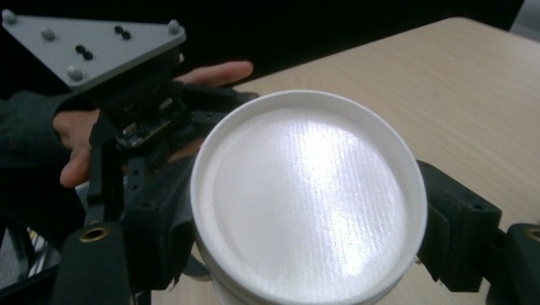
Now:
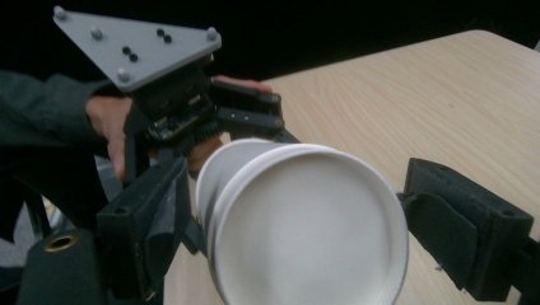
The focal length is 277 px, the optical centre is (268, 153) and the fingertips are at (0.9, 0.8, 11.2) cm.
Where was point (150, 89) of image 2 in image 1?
[110, 89]
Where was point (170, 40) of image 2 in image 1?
[128, 36]
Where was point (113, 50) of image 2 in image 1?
[66, 49]
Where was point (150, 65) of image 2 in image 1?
[107, 62]
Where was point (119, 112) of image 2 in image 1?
[85, 124]
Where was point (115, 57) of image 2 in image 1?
[67, 57]
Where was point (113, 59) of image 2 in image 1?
[66, 58]
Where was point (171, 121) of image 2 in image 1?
[141, 127]
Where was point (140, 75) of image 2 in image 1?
[95, 73]
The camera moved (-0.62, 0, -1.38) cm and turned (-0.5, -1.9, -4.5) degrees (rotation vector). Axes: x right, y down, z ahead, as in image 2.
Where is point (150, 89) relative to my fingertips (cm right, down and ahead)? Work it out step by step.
Match in image 1: (110, 89)
Lens distortion: small
With the camera's turn undone = (110, 89) rotated by (0.5, 1.9, 4.5) degrees = (127, 76)
Shift in x = 127 - 150 = -23 px
Pixels from centre = 127 - 268 = -141 px
Depth = (focal length * move right - pixels from centre * move ahead) / shift = (277 * (-0.62) - (-141) * (-1.38)) / (-23) = (-171.74 - 194.58) / (-23) = -366.32 / (-23) = 15.9 cm
Right of the camera = (x - centre x) * depth / focal length = (150 - 268) * 15.9 / 277 = -6.8 cm
Down from the camera = (y - centre y) * depth / focal length = (89 - 153) * 15.9 / 277 = -3.7 cm
Offset = (right, down, depth) - fingertips = (-6.8, -3.7, 15.9) - (0.9, 0.8, 11.2) = (-7.7, -4.5, 4.7) cm
Between the fingers? no
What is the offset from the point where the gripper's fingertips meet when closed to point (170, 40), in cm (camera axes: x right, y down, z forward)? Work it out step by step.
Match in image 1: (128, 36)
Lens distortion: small
With the camera's turn undone = (128, 36) rotated by (0.5, 1.9, 4.5) degrees = (148, 25)
Shift in x = 148 - 170 = -22 px
Pixels from centre = 148 - 268 = -120 px
Depth = (focal length * move right - pixels from centre * move ahead) / shift = (277 * (-0.62) - (-120) * (-1.38)) / (-22) = (-171.74 - 165.6) / (-22) = -337.34 / (-22) = 15.3 cm
Right of the camera = (x - centre x) * depth / focal length = (170 - 268) * 15.3 / 277 = -5.4 cm
Down from the camera = (y - centre y) * depth / focal length = (40 - 153) * 15.3 / 277 = -6.2 cm
Offset = (right, down, depth) - fingertips = (-5.4, -6.2, 15.3) - (0.9, 0.8, 11.2) = (-6.3, -7.0, 4.1) cm
Between the fingers? no
